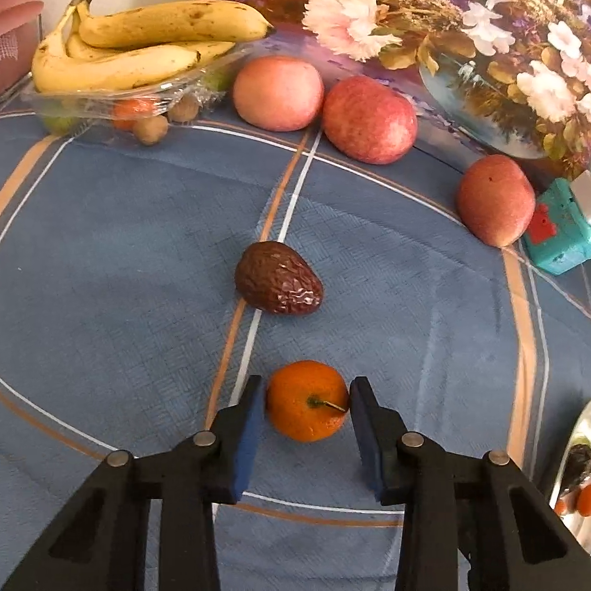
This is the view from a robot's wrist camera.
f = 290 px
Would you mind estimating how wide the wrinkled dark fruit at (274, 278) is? 4.3cm
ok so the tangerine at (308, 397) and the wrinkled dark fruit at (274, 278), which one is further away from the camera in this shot the wrinkled dark fruit
